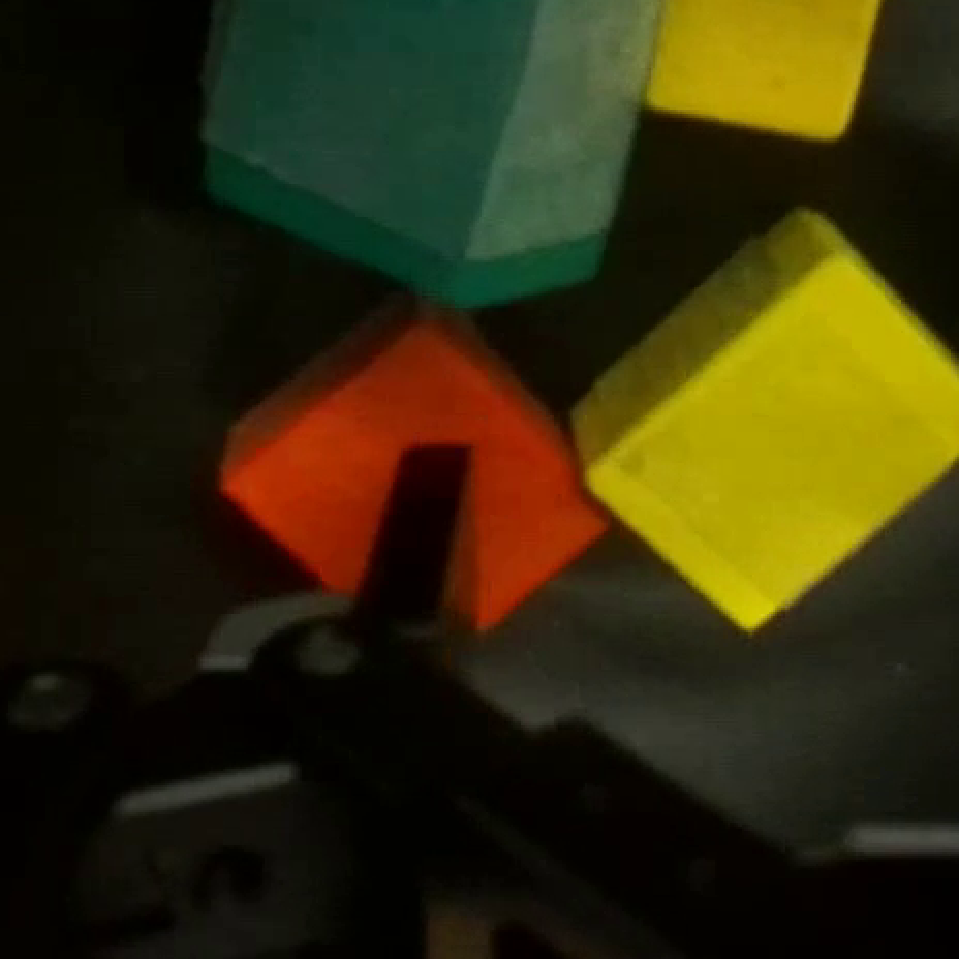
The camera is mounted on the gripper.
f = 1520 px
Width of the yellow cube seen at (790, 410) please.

about 3.6 cm

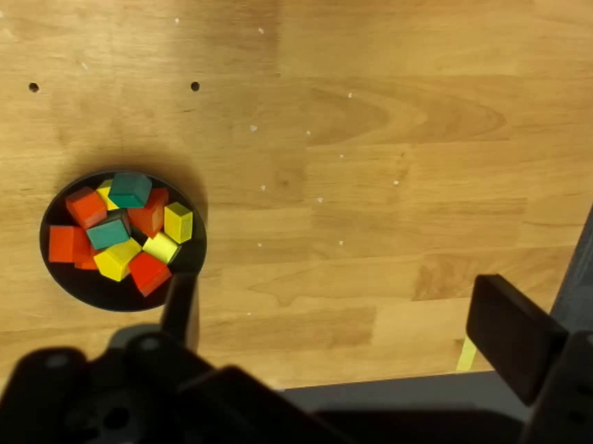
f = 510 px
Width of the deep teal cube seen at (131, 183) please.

about 3.9 cm

